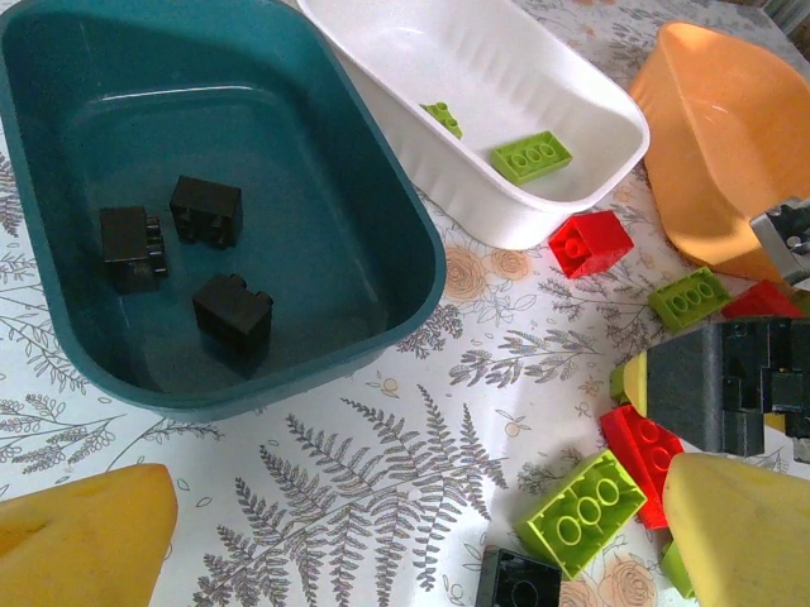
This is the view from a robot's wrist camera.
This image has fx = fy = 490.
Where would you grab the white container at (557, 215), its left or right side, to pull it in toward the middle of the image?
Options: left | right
left
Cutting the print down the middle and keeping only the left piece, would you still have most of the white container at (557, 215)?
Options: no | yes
no
